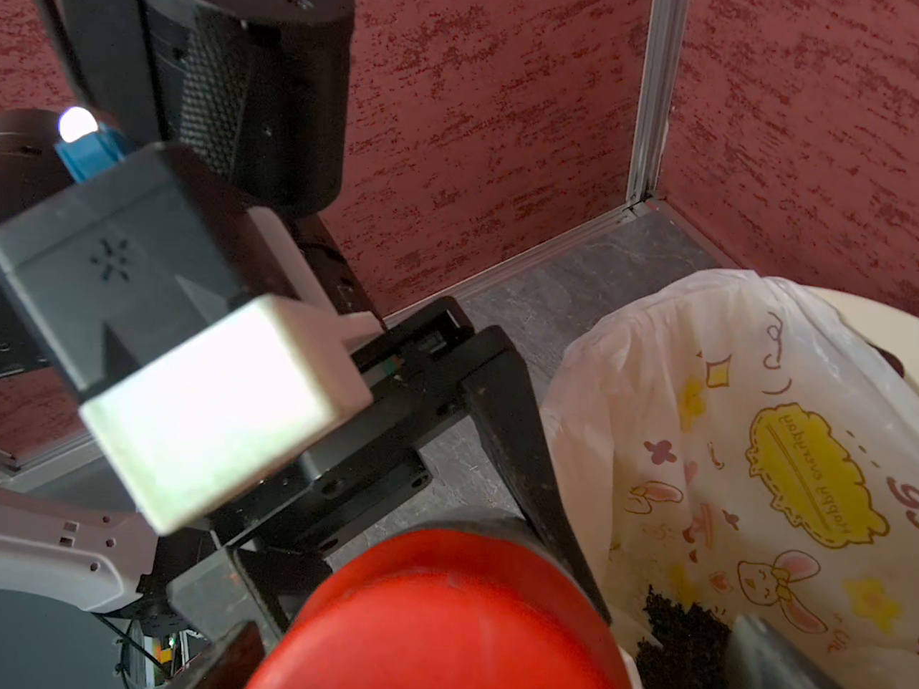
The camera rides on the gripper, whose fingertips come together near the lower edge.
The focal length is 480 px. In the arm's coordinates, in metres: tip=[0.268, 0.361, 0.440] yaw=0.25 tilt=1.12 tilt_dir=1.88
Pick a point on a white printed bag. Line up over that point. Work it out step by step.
White printed bag: pixel (781, 442)
Where the gripper would land: (495, 653)
Gap right in the picture ≈ 0.172 m
Gap up in the picture ≈ 0.151 m
Picture right, in the arm's axes = (cos(yaw), sin(yaw)) = (cos(0.25), sin(0.25)) = (0.969, 0.247)
Picture up, in the arm's axes = (-sin(yaw), cos(yaw)) = (-0.247, 0.969)
Move = gap right × picture right + gap up × picture up = 0.172 × (0.969, 0.247) + 0.151 × (-0.247, 0.969) = (0.129, 0.189) m
Goal = tip + move = (0.268, 0.361) + (0.129, 0.189) = (0.397, 0.550) m
Distance to move = √(0.129² + 0.189²) = 0.229 m
Lined up to begin with (within 0.02 m)? 0.229 ≥ 0.02, so no
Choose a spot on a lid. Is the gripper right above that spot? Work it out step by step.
Lid: pixel (430, 686)
Where the gripper would land: (495, 653)
Gap right in the picture ≈ -0.005 m
Gap up in the picture ≈ -0.009 m
Picture right, in the arm's axes = (cos(yaw), sin(yaw)) = (cos(0.25), sin(0.25)) = (0.969, 0.247)
Picture up, in the arm's axes = (-sin(yaw), cos(yaw)) = (-0.247, 0.969)
Move = gap right × picture right + gap up × picture up = -0.005 × (0.969, 0.247) + (-0.009) × (-0.247, 0.969) = (-0.003, -0.010) m
Goal = tip + move = (0.268, 0.361) + (-0.003, -0.010) = (0.265, 0.351) m
Distance to move = √((-0.003)² + (-0.010)²) = 0.010 m
Lined up (within 0.02 m)? 0.010 < 0.02, so yes
